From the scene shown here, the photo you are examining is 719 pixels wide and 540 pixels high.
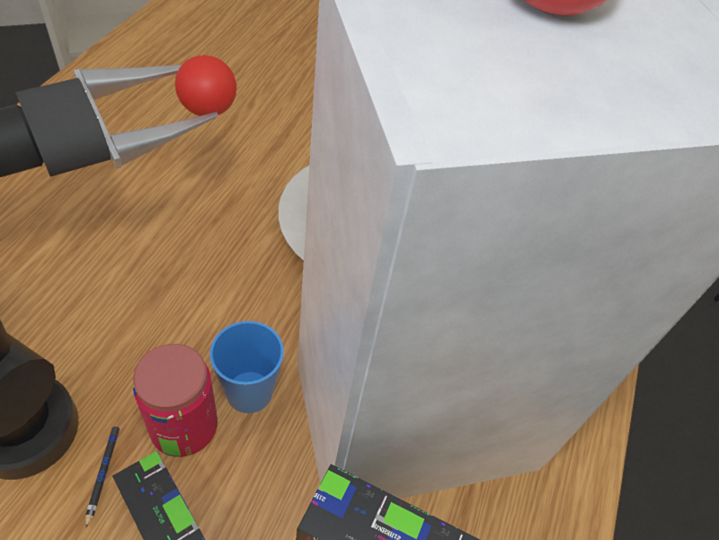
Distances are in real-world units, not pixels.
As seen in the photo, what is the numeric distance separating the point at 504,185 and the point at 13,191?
819mm

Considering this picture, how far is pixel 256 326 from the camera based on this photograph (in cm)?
69.8

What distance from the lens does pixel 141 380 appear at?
23.86 inches

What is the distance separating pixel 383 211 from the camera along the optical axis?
1.030 ft

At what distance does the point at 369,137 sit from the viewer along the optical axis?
323 mm

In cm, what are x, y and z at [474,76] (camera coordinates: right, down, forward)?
(6.0, -10.2, 33.3)

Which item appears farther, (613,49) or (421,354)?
(421,354)

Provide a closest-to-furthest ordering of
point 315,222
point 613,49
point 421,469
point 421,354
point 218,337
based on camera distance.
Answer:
point 613,49 → point 421,354 → point 315,222 → point 421,469 → point 218,337

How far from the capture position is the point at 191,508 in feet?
2.161

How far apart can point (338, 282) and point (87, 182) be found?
0.621m

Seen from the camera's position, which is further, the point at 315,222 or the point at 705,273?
the point at 315,222

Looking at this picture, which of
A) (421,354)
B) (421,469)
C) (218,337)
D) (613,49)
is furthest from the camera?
(218,337)

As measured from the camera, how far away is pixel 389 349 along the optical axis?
16.22 inches

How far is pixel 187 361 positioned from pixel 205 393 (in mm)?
37

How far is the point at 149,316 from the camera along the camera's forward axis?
0.795 meters

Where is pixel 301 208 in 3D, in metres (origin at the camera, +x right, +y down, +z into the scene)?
(-0.085, -0.090, 0.921)

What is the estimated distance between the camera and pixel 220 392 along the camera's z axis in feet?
2.434

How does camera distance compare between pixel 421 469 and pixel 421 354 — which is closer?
pixel 421 354

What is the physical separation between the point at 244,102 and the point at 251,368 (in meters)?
0.517

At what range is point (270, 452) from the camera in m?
0.705

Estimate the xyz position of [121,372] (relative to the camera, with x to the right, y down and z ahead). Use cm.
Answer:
(-28.1, 12.0, 74.4)

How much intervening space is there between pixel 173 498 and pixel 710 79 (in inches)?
22.62

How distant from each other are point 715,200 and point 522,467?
430 mm
